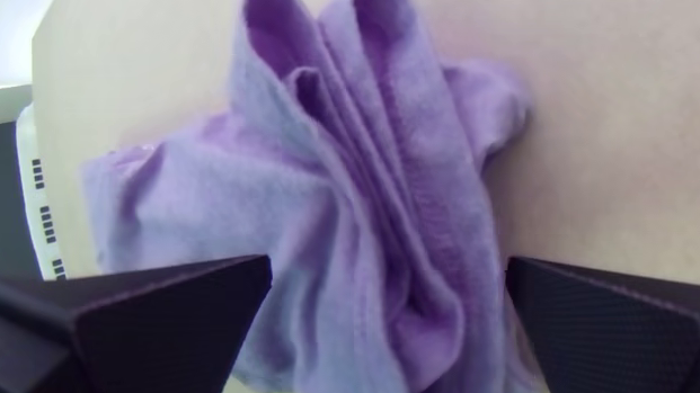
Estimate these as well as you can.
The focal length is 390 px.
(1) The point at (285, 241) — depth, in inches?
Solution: 4.6 inches.
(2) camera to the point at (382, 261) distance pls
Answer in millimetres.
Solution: 100 millimetres.
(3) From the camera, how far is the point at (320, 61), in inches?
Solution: 3.8 inches.
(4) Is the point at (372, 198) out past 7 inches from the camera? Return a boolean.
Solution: False
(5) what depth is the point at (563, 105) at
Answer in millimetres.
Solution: 111 millimetres.
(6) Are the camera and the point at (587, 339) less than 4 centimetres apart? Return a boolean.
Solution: False
